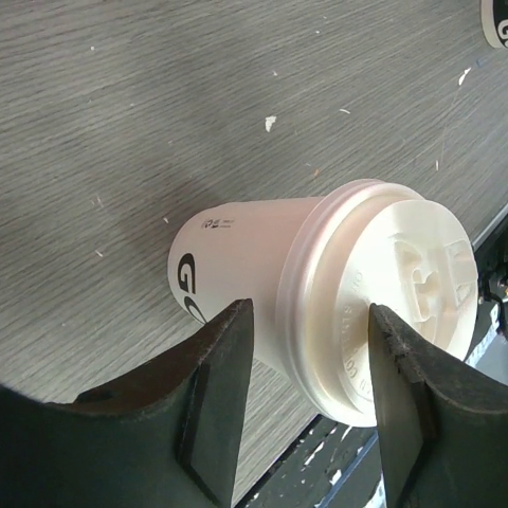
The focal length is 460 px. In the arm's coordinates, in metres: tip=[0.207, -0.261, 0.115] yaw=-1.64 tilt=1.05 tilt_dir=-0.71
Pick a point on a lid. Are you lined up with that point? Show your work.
Lid: at (398, 287)
Where the gripper would land if it went straight down: (308, 311)
Error right in the image ≈ 0.030 m
Error up in the image ≈ 0.006 m
Image right, in the arm's axes = (cos(yaw), sin(yaw)) = (cos(-1.64), sin(-1.64)) = (-0.069, -0.998)
Image up, in the arm's axes = (-sin(yaw), cos(yaw)) = (0.998, -0.069)
Move = error right × image right + error up × image up = 0.030 × (-0.069, -0.998) + 0.006 × (0.998, -0.069) = (0.004, -0.030) m
New position = tip + move = (0.207, -0.261) + (0.004, -0.030) = (0.211, -0.291) m
Length of the move = √(0.004² + (-0.030)²) = 0.030 m
Lined up (within 0.02 m)? 0.030 ≥ 0.02, so no
